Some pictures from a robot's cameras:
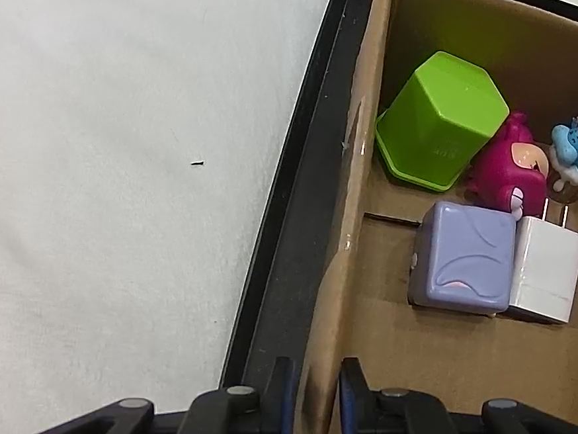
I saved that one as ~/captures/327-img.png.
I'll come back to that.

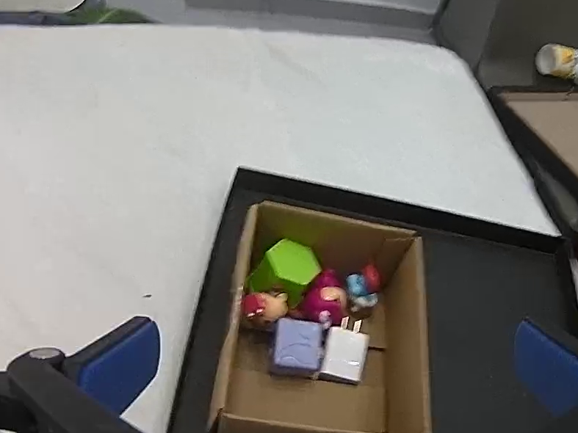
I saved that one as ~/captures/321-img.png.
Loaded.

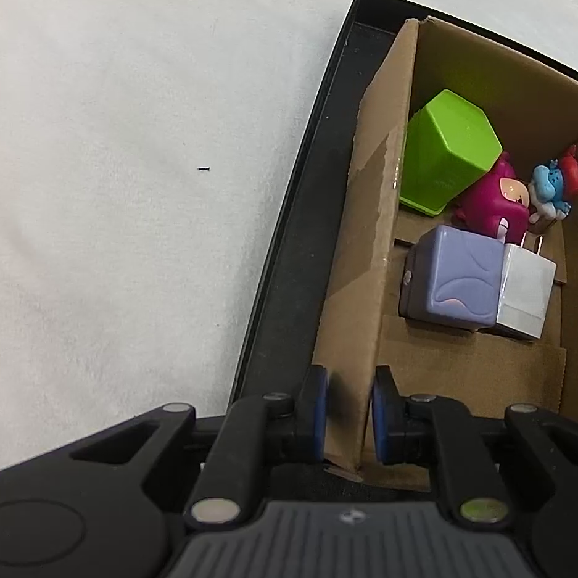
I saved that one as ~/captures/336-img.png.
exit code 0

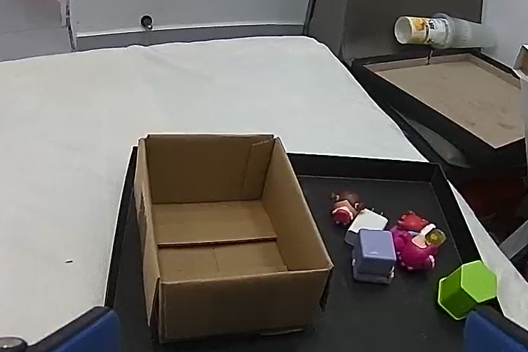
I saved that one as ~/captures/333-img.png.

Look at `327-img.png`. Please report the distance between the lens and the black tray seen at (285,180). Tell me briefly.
Maybe 25.1 centimetres.

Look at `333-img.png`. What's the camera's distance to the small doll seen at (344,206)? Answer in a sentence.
It's about 63.9 centimetres away.

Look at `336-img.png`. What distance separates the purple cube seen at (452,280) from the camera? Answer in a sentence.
I'd say 21.0 centimetres.

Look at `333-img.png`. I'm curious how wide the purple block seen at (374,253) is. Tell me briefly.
Looks like 4.8 centimetres.

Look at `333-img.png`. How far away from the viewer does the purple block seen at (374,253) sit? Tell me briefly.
56.4 centimetres or so.

